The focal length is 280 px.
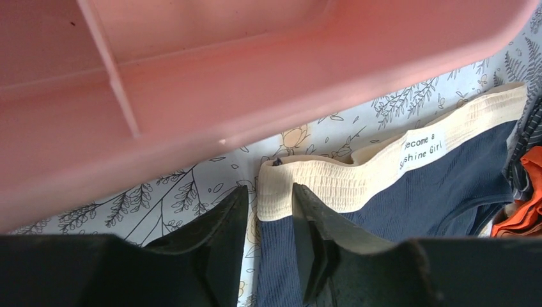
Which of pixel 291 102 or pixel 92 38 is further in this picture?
pixel 92 38

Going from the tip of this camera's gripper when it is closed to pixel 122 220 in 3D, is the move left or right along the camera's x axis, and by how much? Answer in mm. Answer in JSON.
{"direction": "left", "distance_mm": 67}

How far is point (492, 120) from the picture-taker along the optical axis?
0.244 metres

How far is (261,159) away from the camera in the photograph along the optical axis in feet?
0.500

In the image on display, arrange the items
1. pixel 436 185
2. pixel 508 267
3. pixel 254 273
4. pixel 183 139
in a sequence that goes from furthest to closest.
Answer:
pixel 436 185 → pixel 254 273 → pixel 183 139 → pixel 508 267

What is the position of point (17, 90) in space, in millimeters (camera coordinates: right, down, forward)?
(-87, -23, 93)

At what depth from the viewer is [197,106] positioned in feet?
0.204

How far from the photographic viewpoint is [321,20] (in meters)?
0.135

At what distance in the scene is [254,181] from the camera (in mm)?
155

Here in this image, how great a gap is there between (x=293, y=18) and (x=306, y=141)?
2.60 inches

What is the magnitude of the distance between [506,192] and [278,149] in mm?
271

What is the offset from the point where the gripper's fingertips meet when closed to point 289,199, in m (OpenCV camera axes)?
(0.012, 0.006, 0.009)

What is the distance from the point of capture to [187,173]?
134 millimetres

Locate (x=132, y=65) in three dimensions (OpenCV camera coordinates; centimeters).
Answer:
(-5.5, -3.5, 10.6)

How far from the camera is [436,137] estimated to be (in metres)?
0.214

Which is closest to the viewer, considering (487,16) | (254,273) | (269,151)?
(487,16)

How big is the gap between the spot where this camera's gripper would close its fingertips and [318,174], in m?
0.032

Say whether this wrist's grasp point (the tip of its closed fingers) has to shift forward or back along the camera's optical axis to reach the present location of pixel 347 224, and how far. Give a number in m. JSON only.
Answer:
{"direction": "back", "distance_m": 0.060}

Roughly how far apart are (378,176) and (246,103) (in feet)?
0.475

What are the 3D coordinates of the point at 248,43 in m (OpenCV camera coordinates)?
(-0.010, -0.051, 0.122)

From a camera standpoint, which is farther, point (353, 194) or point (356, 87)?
point (353, 194)

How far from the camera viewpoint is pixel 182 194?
5.38 inches

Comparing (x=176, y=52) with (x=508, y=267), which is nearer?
(x=508, y=267)

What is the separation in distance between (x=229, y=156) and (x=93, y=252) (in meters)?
0.111

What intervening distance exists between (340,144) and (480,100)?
15.1 centimetres

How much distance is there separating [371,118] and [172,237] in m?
0.150

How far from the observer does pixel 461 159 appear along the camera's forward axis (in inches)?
9.63
